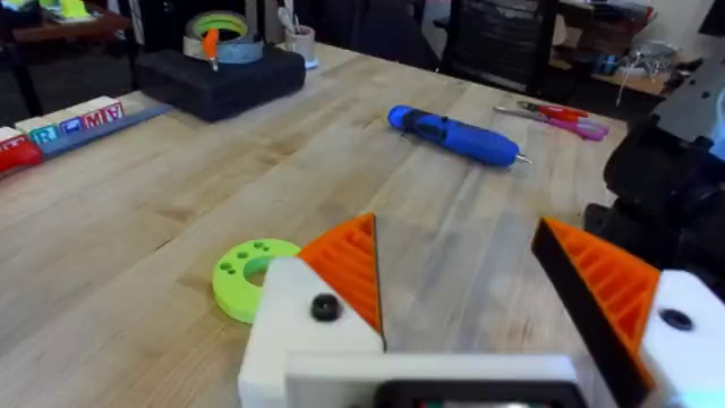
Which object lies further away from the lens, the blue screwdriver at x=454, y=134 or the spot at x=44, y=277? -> the blue screwdriver at x=454, y=134
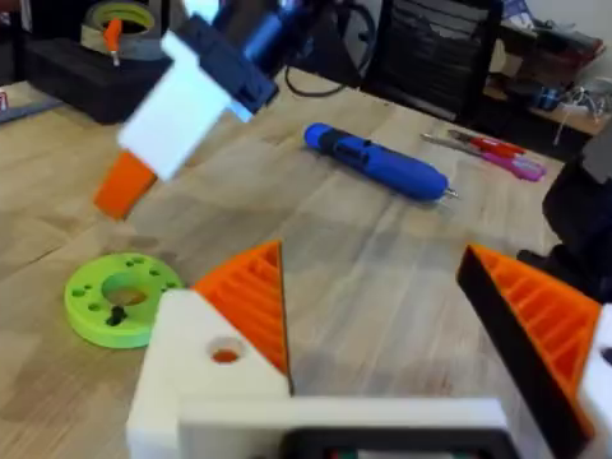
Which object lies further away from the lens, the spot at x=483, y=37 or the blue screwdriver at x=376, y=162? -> the spot at x=483, y=37
